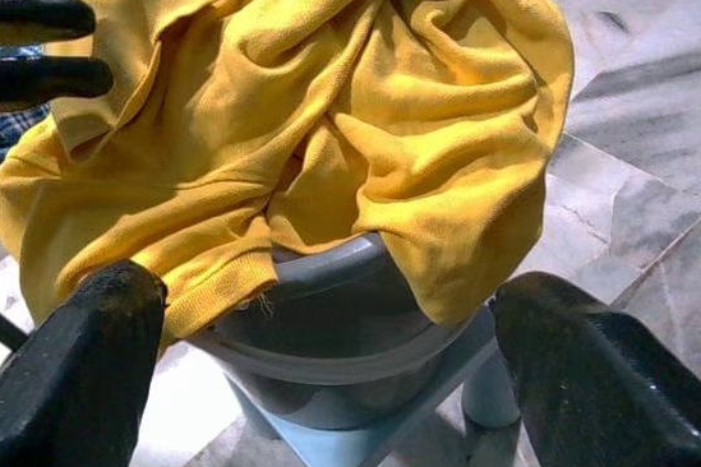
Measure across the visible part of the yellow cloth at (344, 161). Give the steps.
Actual span ~ 28.1 cm
Edges: (5, 161), (545, 161)
Apparent span = 545 - 5 = 540 px
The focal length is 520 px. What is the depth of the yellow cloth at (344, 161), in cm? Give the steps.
Depth = focal length * actual span / apparent span = 520 * 28.1 / 540 = 27.1 cm
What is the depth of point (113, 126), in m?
0.252
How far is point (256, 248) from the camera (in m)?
0.236
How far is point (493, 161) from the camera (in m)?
0.249
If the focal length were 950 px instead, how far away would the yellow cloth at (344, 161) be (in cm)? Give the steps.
Depth = focal length * actual span / apparent span = 950 * 28.1 / 540 = 49.4 cm
